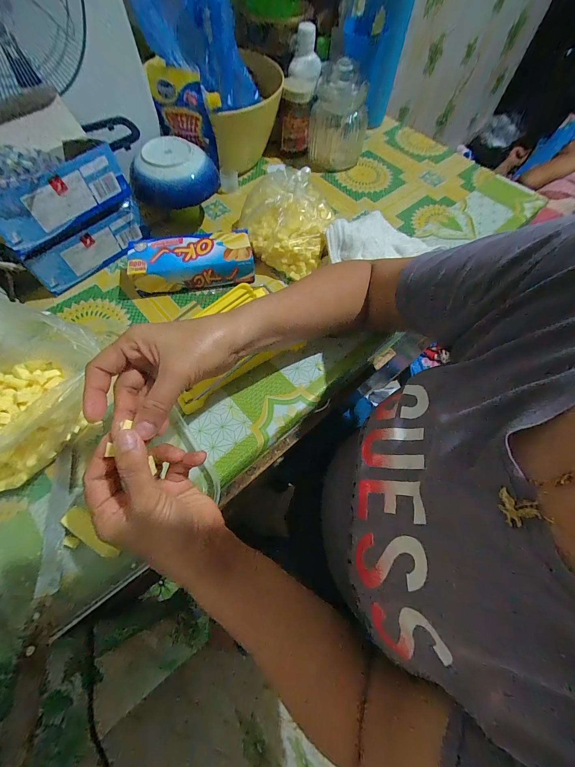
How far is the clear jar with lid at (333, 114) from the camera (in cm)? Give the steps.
Edge pixels: (343, 56), (333, 172)
Actual span ~ 21.8 cm
Span in pixels = sqrt((343 - 333)**2 + (172 - 56)**2) = 116 px
Focal length ~ 290 px
Depth = focal length * actual span / span in pixels = 290 * 21.8 / 116 = 54.5 cm
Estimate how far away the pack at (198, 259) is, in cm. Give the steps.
Edge pixels: (126, 269), (254, 256)
Actual span ~ 19.5 cm
Span in pixels = sqrt((254 - 126)**2 + (269 - 256)**2) = 129 px
Depth = focal length * actual span / span in pixels = 290 * 19.5 / 129 = 43.8 cm
